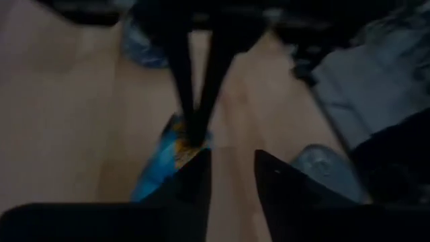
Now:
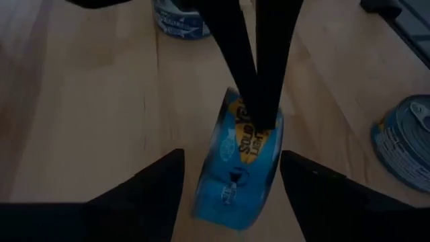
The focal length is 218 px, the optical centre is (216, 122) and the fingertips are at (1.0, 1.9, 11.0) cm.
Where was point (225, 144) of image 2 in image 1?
[164, 154]
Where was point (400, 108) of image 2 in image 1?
[304, 152]
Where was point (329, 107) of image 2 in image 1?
[257, 144]
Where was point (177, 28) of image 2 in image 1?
[138, 55]
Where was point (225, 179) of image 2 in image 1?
[159, 180]
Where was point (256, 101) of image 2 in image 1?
[193, 123]
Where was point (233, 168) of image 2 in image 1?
[167, 172]
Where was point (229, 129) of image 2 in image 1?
[170, 143]
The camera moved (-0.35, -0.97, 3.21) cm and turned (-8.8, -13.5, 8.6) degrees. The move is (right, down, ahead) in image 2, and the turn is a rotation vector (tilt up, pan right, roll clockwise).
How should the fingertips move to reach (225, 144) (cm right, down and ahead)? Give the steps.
Match in image 1: (164, 154)
Lens distortion: small
With the camera's turn undone = (164, 154) rotated by (8.8, 13.5, -8.6) degrees = (219, 123)
Disparity in y = 123 - 144 = -21 px
Pixels from centre = 123 - 122 = 1 px
Depth = (focal length · move down - pixels from centre · move ahead) / disparity = (218 · (-0.97) - 1 · 3.21) / (-21) = (-211.46 - 3.21) / (-21) = -214.67 / (-21) = 10.2 cm
Right of the camera = (x - centre x) · depth / focal length = (225 - 216) · 10.2 / 218 = 0.4 cm
Down from the camera = (y - centre y) · depth / focal length = (144 - 122) · 10.2 / 218 = 1.0 cm
From the fingertips = (right, down, depth) - fingertips = (0.4, 1.0, 10.2) - (1.0, 1.9, 11.0) = (-0.6, -0.9, -0.8) cm
Is that point where the fingertips would close? maybe
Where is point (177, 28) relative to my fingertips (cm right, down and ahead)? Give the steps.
Match in image 1: (138, 55)
Lens distortion: small
With the camera's turn undone = (138, 55) rotated by (8.8, 13.5, -8.6) degrees = (178, 31)
Disparity in y = 31 - 28 = 3 px, too small to triangulate
Depth by eye ≈ 24.6 cm
Right of the camera = (x - centre x) · depth / focal length = (177 - 216) · 24.6 / 218 = -4.4 cm
Down from the camera = (y - centre y) · depth / focal length = (28 - 122) · 24.6 / 218 = -10.6 cm
From the fingertips = (right, down, depth) - fingertips = (-4.4, -10.6, 24.6) - (1.0, 1.9, 11.0) = (-5.4, -12.5, 13.6) cm
Is that point where the fingertips would close? no
